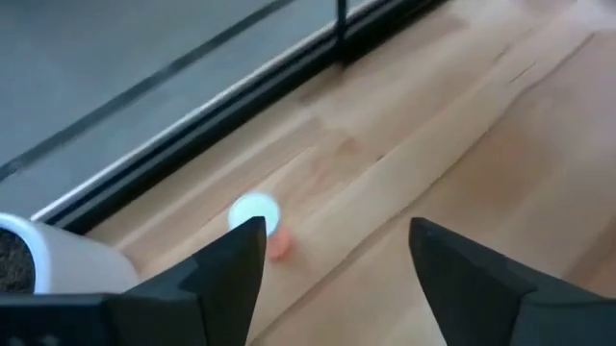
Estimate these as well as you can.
[INFO] end effector tip to the plant pot at (x=38, y=274) distance: 0.13 m
[INFO] the white cap at (x=252, y=206) L/R: left
[INFO] distance from camera to the white cap at (x=252, y=206): 0.15 m
